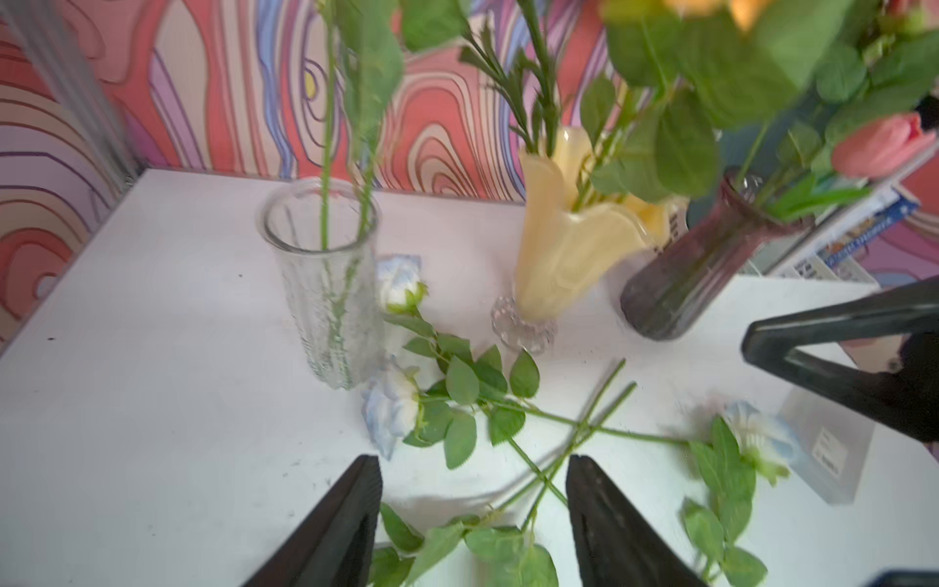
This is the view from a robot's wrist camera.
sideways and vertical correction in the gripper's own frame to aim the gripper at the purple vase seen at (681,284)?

10.8 in right, 4.0 in down.

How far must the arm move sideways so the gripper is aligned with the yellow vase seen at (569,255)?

3.4 in right.

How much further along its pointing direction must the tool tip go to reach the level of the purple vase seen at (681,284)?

Roughly 12.7 in.

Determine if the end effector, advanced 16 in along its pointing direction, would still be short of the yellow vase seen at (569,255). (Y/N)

N.

